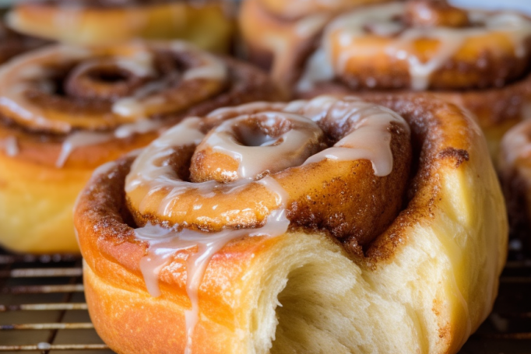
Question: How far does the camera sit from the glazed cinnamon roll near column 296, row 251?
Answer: 24.1 cm.

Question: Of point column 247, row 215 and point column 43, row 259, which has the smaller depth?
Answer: Point column 247, row 215.

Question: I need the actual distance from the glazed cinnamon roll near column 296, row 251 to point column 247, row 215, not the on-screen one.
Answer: 1.4 cm.

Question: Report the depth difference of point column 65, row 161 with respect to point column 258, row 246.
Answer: 8.6 cm.

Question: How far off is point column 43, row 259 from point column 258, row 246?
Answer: 12.0 cm.

